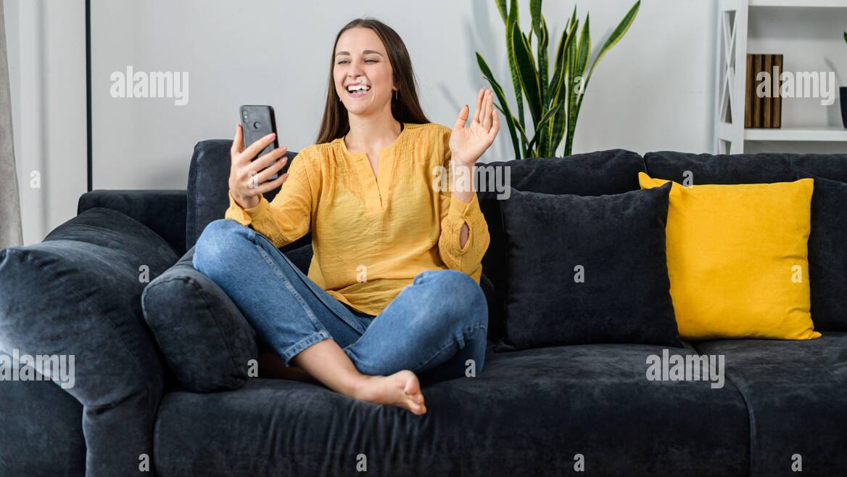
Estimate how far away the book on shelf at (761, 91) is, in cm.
324.2
